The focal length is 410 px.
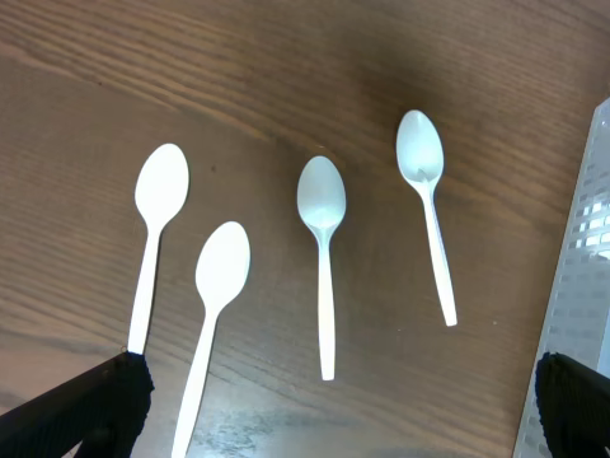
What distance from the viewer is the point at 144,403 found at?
99mm

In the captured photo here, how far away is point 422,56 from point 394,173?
10.8 cm

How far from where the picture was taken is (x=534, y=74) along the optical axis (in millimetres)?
343

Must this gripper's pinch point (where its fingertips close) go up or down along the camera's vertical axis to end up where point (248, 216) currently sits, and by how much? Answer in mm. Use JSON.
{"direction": "up", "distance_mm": 43}

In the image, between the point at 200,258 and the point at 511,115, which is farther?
the point at 511,115

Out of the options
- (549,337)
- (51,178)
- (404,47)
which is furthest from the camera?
(404,47)

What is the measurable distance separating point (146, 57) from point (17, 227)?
0.526ft

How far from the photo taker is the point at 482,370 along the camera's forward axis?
0.996 ft

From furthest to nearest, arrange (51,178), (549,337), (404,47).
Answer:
(404,47) > (51,178) > (549,337)

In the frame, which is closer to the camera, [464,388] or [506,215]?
[464,388]

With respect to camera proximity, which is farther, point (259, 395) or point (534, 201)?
point (534, 201)

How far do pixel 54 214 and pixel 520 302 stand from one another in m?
0.361

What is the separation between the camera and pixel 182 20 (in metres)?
0.344

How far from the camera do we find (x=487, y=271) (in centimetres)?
31.5

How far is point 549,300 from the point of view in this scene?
0.311 m

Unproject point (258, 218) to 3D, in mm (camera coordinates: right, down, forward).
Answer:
(-35, -8, 319)

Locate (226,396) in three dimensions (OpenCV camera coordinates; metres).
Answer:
(-0.055, 0.119, 0.299)

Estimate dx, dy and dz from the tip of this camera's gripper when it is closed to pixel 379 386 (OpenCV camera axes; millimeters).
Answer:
(48, 82, 206)

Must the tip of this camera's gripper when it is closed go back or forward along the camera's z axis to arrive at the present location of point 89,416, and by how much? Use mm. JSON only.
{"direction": "back", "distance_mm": 17}

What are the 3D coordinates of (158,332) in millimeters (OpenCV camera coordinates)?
(-105, 75, 305)

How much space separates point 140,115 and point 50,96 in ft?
0.229

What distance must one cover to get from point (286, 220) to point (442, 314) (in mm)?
140

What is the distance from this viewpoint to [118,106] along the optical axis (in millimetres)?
332

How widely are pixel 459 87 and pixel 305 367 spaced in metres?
0.259

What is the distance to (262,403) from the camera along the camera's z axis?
298 millimetres

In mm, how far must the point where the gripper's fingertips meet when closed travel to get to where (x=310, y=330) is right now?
216

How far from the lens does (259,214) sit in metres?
0.320
